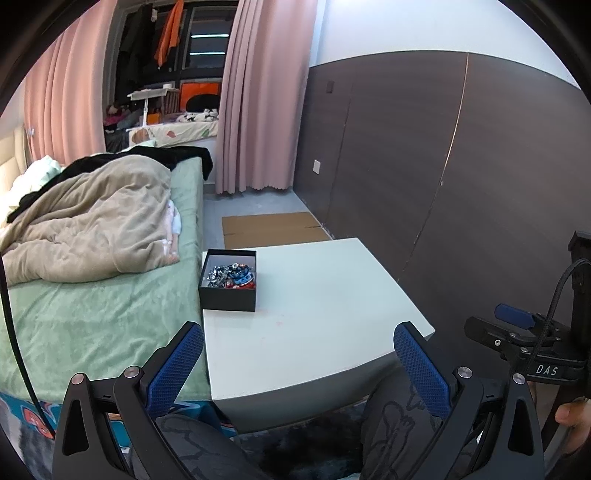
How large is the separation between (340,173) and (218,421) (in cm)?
133.6

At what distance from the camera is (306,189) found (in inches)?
70.44

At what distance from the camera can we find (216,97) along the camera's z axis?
1468 mm

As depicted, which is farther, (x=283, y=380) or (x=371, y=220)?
(x=371, y=220)

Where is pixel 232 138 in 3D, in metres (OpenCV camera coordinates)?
(-0.489, -0.885, 1.496)

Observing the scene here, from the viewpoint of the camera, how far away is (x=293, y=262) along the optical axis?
548mm

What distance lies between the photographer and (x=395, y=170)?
2.911 ft

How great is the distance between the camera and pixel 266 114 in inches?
58.62

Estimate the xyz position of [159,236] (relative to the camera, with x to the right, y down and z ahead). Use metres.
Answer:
(-0.350, -0.051, 0.502)

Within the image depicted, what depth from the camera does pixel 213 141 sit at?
5.140 feet

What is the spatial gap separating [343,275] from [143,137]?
1815 mm

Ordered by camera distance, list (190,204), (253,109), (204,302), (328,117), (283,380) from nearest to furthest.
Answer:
(283,380) → (204,302) → (190,204) → (328,117) → (253,109)

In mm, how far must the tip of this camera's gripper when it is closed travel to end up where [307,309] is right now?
313

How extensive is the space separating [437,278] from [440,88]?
0.742 metres

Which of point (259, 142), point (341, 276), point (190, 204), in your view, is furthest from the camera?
point (259, 142)

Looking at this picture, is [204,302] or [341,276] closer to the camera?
[204,302]

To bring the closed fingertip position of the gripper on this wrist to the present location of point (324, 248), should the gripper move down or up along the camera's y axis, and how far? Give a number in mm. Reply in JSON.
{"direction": "up", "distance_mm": 57}

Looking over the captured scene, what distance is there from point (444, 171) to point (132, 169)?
1101 mm

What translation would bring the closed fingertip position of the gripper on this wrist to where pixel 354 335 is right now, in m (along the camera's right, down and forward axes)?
(0.106, 0.111, 0.261)

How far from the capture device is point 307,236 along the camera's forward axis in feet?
4.850

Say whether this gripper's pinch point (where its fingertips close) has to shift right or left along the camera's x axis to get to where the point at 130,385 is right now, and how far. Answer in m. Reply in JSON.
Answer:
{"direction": "left", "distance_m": 0.059}

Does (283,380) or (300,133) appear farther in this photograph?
(300,133)

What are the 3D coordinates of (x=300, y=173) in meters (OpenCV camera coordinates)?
(0.028, -0.712, 1.859)

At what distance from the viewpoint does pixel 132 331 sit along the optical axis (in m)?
0.321

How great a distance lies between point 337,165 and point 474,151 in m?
0.897

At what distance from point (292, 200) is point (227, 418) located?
1.740 metres

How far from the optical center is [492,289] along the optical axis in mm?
521
